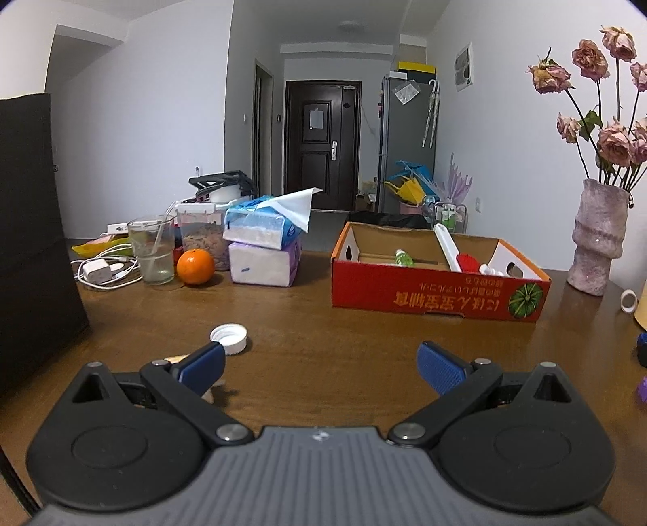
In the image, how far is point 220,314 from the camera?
39.0 centimetres

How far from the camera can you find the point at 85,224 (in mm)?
2843

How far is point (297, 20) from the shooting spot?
2.833 meters

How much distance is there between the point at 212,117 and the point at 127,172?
3.684 ft

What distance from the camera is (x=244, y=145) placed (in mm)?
3010

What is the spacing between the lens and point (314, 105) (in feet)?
13.848

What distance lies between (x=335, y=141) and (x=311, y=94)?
2.806 ft

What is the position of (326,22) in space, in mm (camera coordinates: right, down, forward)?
(43, -3148, 2913)

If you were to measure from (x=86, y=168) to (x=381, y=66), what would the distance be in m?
4.333

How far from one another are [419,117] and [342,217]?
6.579ft

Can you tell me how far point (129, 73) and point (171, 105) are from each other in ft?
2.534

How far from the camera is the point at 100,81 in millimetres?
2195

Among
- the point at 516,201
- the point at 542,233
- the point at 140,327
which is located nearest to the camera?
the point at 140,327

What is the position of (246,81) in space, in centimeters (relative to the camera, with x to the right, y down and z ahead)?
(-82.0, -200.8, 271.7)

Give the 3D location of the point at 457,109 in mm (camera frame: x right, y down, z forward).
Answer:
(1091, -1291, 2024)

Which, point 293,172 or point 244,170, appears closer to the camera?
point 244,170

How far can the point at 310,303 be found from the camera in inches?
17.04

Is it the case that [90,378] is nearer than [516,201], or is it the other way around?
[90,378]

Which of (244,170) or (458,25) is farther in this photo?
(244,170)

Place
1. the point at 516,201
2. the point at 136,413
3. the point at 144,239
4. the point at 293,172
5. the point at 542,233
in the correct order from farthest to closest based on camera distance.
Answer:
the point at 293,172, the point at 516,201, the point at 542,233, the point at 144,239, the point at 136,413

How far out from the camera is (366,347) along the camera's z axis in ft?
1.097

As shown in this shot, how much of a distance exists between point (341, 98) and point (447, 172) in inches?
103.55

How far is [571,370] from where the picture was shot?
0.267m
